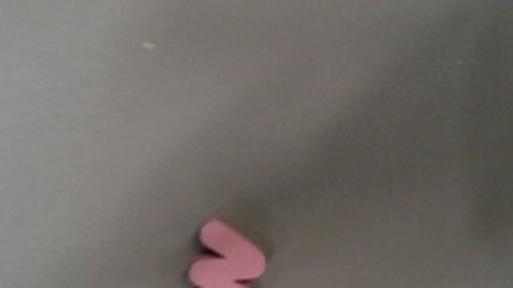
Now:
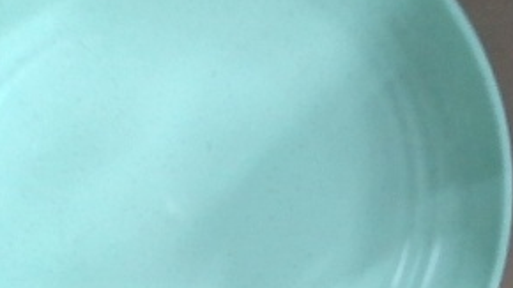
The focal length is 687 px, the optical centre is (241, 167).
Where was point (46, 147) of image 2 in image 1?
out of view
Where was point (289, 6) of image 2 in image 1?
out of view
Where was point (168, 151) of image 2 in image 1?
out of view
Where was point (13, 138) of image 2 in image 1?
out of view
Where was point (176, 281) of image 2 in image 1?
out of view
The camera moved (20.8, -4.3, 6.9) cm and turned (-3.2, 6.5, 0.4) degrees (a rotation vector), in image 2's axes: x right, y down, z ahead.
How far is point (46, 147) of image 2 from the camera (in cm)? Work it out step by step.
In image 1: out of view, so can't triangulate
Depth by eye: about 18.8 cm
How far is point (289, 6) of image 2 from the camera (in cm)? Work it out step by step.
In image 1: out of view, so can't triangulate
Depth by eye: about 18.8 cm
